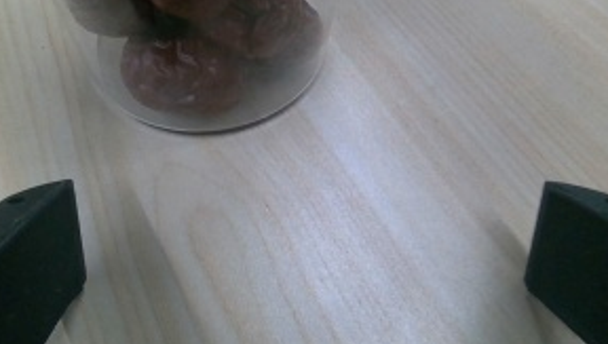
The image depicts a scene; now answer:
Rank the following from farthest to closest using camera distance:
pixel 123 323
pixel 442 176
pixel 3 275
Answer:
1. pixel 442 176
2. pixel 123 323
3. pixel 3 275

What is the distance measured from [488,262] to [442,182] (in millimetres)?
20

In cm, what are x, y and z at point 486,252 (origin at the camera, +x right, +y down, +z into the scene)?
(3.9, 1.7, 10.3)

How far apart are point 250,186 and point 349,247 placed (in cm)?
2.6

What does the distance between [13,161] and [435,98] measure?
4.13 inches

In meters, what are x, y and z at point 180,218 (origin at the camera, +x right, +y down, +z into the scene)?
(-0.027, 0.010, 0.100)

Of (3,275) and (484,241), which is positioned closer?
(3,275)

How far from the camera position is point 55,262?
0.071 metres

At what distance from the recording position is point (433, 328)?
0.094m

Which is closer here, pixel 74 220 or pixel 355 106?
pixel 74 220

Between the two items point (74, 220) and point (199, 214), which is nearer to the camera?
point (74, 220)

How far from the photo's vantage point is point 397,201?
106 millimetres

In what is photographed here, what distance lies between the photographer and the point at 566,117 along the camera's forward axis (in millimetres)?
121

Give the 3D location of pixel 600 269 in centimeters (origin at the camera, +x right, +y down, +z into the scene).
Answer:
(4.4, 1.4, 7.2)

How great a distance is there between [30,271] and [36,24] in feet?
0.288

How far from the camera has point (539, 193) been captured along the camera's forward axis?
0.110 meters

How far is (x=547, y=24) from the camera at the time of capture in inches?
5.32

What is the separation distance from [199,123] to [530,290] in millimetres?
79

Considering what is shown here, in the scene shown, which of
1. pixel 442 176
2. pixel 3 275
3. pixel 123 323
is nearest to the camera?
pixel 3 275

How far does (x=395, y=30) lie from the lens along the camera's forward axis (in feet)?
0.425

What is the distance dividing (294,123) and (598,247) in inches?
2.60

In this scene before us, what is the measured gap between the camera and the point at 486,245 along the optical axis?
10.3 centimetres

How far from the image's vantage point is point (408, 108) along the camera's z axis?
0.118 meters
